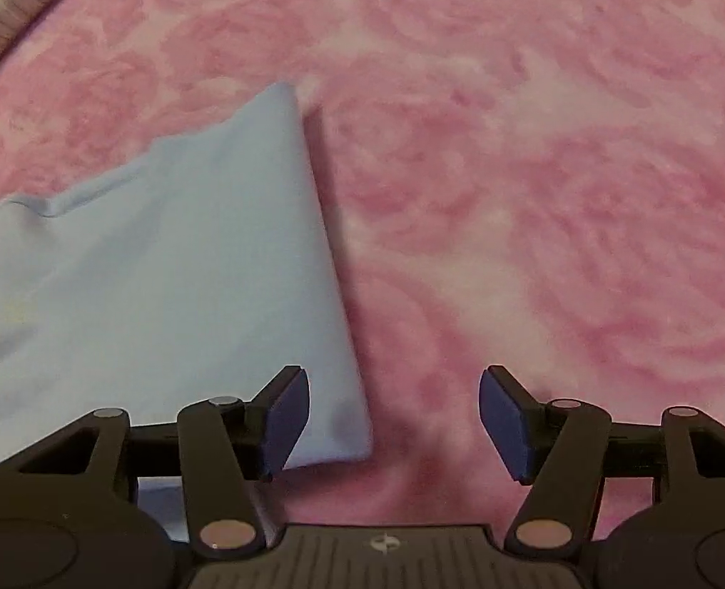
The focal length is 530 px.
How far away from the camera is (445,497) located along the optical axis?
168 mm

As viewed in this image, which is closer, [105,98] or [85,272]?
[85,272]

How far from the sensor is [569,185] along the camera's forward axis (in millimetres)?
187

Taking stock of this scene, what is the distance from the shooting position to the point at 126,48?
1.184 feet

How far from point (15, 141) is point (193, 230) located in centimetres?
28.4

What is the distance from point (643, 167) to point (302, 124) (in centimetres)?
15.8

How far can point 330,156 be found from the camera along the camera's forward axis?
240 millimetres

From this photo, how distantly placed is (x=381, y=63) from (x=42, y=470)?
236 mm

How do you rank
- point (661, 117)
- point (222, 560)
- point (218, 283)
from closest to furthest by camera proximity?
point (222, 560) → point (661, 117) → point (218, 283)

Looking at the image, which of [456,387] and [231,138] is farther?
[231,138]

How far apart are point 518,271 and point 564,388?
0.046m

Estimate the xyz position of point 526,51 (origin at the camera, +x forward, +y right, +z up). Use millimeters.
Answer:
(216, 75, 110)

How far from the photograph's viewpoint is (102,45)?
0.382 m

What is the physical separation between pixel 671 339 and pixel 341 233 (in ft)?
0.449

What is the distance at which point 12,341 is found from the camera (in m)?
0.295

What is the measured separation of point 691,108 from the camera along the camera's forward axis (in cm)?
17.4

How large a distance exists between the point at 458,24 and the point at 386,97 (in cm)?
5.5

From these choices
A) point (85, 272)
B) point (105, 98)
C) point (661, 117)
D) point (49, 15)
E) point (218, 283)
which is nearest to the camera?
point (661, 117)

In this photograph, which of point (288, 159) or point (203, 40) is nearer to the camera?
point (288, 159)

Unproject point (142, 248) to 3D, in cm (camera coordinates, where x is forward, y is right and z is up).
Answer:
(27.1, -12.0, 2.3)

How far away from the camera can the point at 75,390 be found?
25.7 cm

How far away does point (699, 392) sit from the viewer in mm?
143

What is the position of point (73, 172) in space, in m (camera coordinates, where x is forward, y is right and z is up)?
(0.329, -0.206, 0.082)
